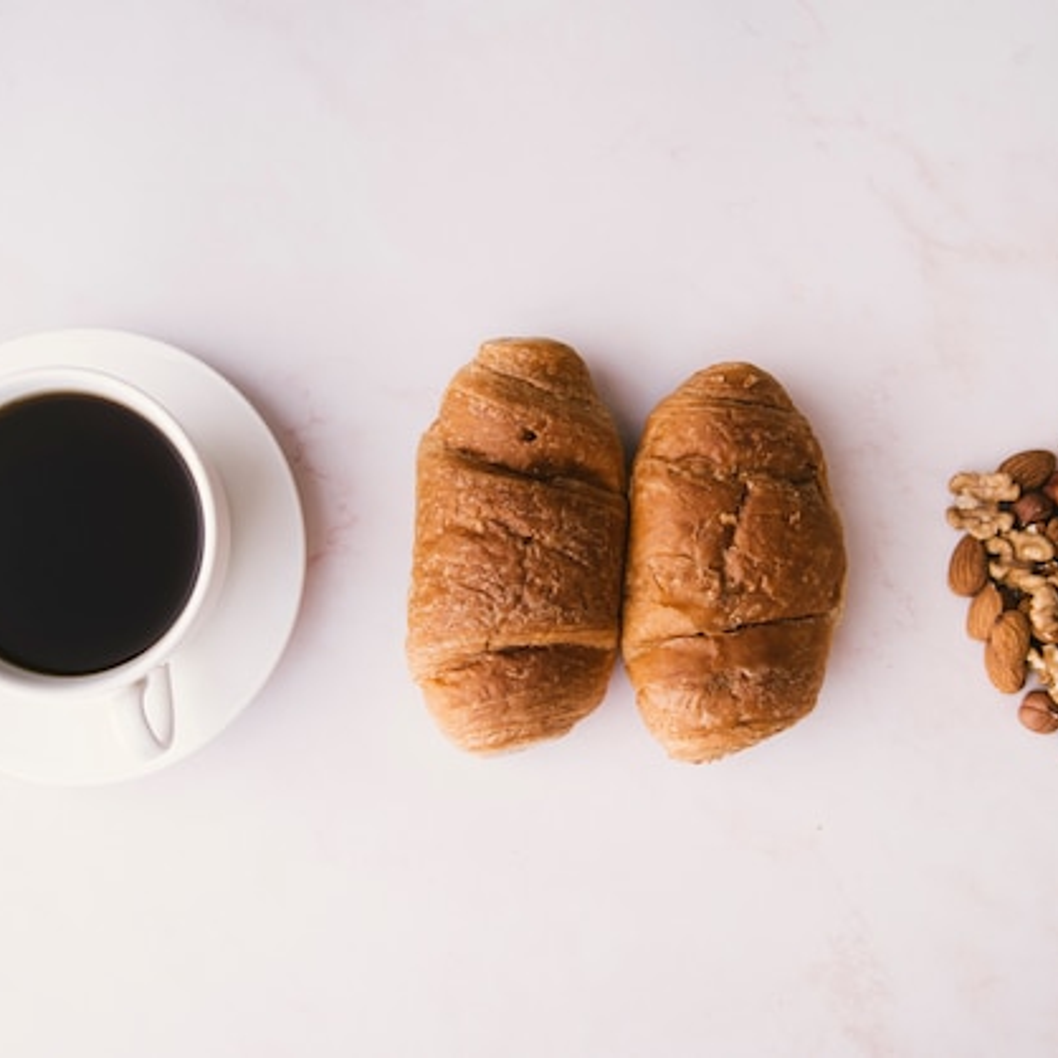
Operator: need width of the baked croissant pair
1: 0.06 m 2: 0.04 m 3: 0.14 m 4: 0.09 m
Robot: 3: 0.14 m
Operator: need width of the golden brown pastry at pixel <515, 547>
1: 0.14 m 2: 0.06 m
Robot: 2: 0.06 m
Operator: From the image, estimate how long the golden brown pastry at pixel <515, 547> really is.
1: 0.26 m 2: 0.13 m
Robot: 2: 0.13 m
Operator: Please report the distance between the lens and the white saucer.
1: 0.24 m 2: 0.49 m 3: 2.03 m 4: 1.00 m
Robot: 2: 0.49 m
